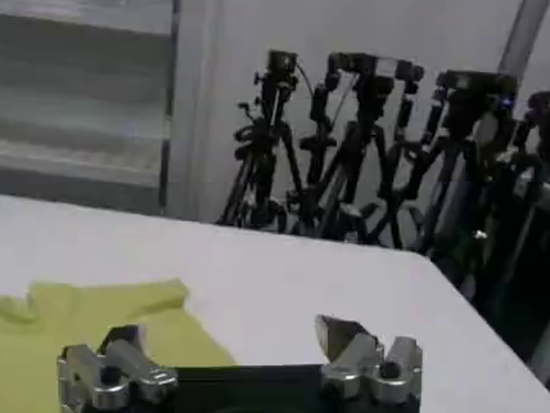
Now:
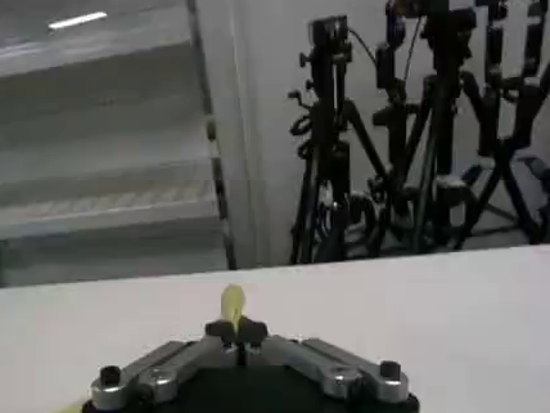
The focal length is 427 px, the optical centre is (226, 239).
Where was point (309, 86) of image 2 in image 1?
[257, 102]
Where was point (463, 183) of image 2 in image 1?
[360, 214]
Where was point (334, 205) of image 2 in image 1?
[255, 205]
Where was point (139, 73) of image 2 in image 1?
[114, 48]
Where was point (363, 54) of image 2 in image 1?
[304, 89]
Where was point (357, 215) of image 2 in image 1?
[272, 218]
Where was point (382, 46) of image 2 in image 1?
[319, 87]
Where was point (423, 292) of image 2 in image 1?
[290, 256]
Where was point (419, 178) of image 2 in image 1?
[326, 200]
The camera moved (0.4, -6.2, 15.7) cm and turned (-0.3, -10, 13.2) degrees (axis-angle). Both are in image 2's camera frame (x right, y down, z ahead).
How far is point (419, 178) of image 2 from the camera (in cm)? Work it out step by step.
Same point in image 1: (326, 200)
Lens distortion: small
With the camera's turn undone = (326, 200) rotated by (0.3, 10, -13.2) degrees = (395, 164)
Parallax in x = 395 - 419 = -24 px
Pixels from centre = 395 - 226 = 169 px
Depth = (focal length * move right - pixels from centre * move ahead) / parallax = (427 * 0.4 - 169 * 15.7) / (-24) = (170.8 - 2653.3) / (-24) = -2482.5 / (-24) = 103.4 cm
